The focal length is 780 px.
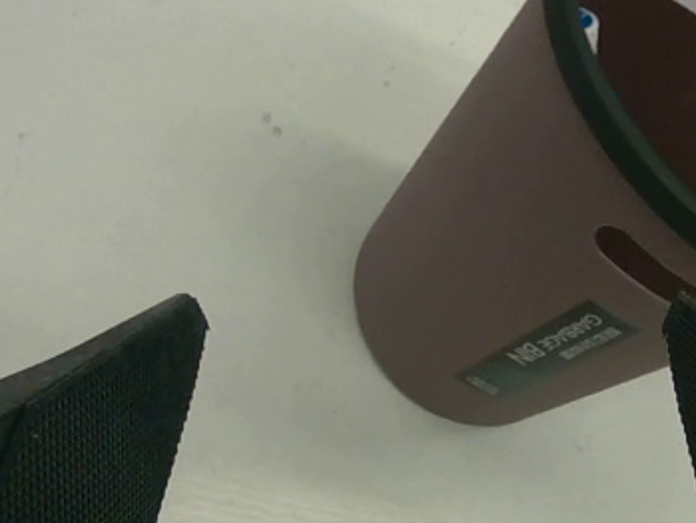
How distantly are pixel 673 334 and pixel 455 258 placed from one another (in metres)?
0.219

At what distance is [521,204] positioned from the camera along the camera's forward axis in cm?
29.6

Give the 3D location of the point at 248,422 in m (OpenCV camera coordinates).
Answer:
(-0.049, 0.081, 0.412)

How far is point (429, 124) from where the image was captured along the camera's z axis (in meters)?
0.542

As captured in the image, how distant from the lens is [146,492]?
14.1 centimetres

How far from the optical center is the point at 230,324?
0.431m

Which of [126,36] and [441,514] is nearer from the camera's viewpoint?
[441,514]

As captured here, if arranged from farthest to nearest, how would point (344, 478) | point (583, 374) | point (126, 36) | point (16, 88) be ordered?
point (126, 36) → point (16, 88) → point (344, 478) → point (583, 374)

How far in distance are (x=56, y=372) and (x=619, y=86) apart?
1.125 feet

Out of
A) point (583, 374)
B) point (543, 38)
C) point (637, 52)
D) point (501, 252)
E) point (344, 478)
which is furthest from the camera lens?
point (344, 478)

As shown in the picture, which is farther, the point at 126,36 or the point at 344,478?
the point at 126,36

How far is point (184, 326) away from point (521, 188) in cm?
17.0

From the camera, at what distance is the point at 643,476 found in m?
0.481

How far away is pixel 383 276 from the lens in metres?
0.421

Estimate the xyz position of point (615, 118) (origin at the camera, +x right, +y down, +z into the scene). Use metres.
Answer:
(0.086, -0.046, 0.238)

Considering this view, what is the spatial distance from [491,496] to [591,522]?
0.225ft

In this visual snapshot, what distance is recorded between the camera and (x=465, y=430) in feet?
1.485

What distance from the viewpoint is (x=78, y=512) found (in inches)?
4.78

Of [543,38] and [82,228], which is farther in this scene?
[82,228]

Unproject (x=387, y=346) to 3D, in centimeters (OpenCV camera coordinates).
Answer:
(2.3, 4.6, 43.2)

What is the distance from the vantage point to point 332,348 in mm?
446

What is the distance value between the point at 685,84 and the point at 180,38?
0.306 meters

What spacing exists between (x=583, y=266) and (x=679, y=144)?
16.1cm
